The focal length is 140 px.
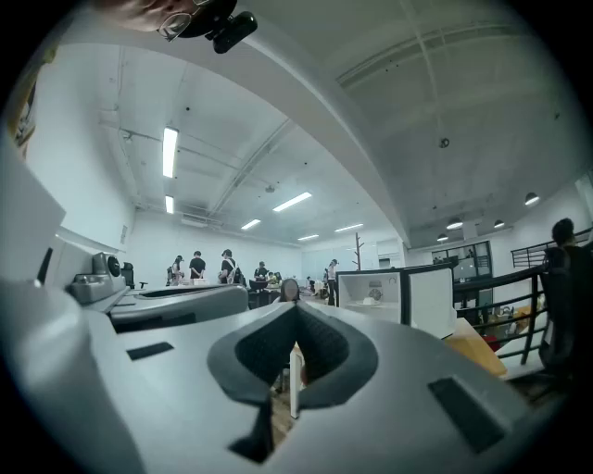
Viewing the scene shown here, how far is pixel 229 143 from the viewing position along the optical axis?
6.523 feet

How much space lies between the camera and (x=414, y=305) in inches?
20.87

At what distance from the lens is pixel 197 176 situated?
107.69 inches

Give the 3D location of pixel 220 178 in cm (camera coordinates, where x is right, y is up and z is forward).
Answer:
(-175.7, 131.8, 289.0)

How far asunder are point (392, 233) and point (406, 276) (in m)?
5.122

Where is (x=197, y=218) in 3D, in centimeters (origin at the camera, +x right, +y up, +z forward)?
(-351.9, 56.5, 436.5)

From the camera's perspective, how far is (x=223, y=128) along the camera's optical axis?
1.683 meters

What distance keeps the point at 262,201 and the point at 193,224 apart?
2.659m

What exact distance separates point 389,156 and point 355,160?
2076 millimetres

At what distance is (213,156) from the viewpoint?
2223 mm

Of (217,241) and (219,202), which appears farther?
(217,241)

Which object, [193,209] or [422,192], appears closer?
[422,192]

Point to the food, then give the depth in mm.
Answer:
(367, 300), 828 mm

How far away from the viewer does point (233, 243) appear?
5.247 meters

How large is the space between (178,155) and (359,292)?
3.593 meters

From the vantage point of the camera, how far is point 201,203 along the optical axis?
3912mm

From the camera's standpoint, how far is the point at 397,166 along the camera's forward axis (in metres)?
2.474

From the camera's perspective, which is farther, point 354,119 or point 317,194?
point 317,194
